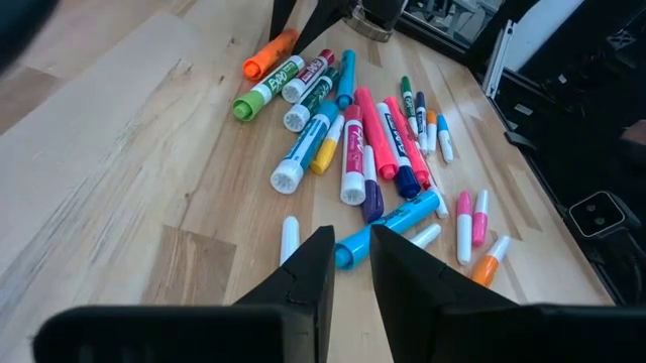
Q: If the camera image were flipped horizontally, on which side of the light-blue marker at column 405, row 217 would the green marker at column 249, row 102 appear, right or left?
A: Right
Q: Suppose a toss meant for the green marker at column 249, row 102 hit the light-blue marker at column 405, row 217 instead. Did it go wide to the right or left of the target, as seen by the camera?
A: Right
